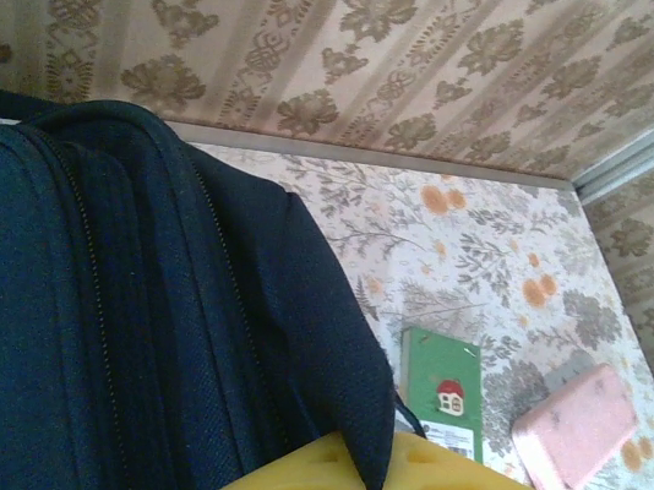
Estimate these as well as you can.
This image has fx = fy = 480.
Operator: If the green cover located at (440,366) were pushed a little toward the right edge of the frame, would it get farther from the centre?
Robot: yes
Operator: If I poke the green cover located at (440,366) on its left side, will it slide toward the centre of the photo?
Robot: no
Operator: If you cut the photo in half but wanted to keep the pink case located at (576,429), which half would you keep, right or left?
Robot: right
